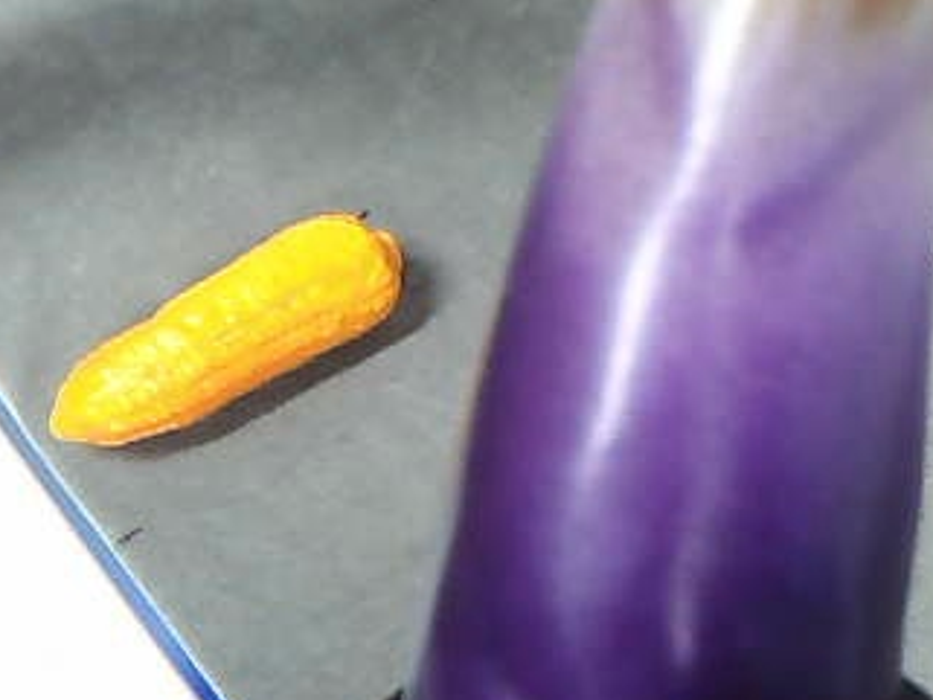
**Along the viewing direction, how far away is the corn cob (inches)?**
18.5 in

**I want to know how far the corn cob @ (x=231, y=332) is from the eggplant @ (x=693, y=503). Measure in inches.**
16.6 in

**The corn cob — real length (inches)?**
5.6 in

